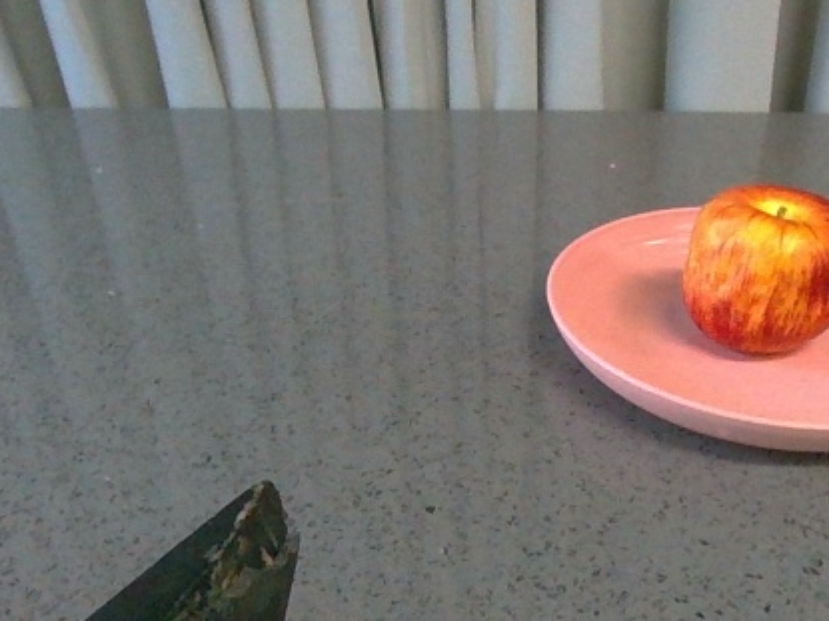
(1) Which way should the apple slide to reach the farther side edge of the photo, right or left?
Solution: left
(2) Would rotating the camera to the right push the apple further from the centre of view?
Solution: no
